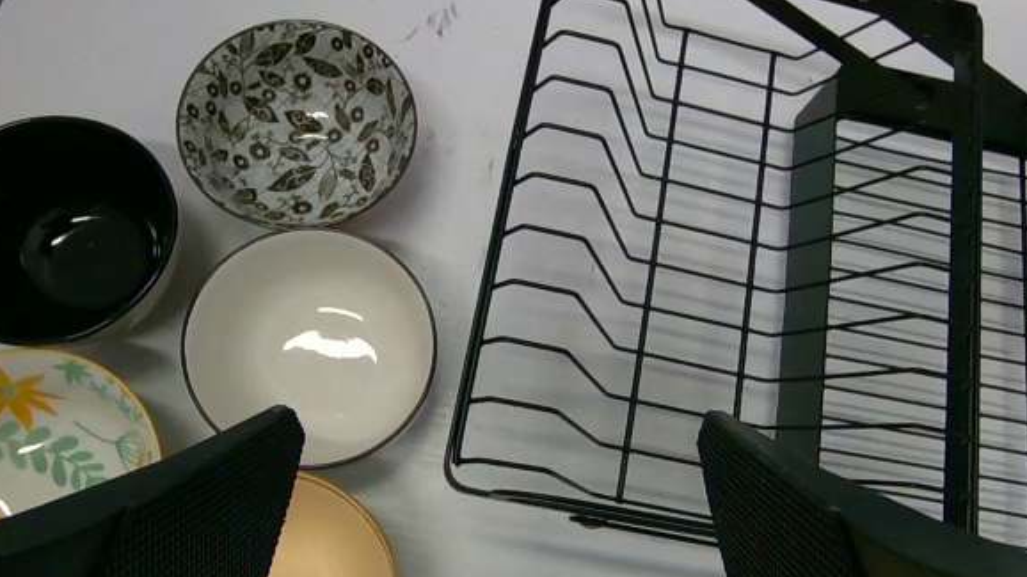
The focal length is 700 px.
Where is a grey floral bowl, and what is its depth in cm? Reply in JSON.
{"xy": [297, 114], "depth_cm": 39.6}
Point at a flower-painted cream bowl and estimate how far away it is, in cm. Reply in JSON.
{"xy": [52, 425], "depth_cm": 34.1}
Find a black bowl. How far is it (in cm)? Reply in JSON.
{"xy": [68, 203], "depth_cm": 35.8}
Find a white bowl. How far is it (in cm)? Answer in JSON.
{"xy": [311, 322], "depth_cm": 36.2}
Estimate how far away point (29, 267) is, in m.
0.349
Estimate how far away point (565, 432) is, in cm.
38.4
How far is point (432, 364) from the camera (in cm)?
32.6
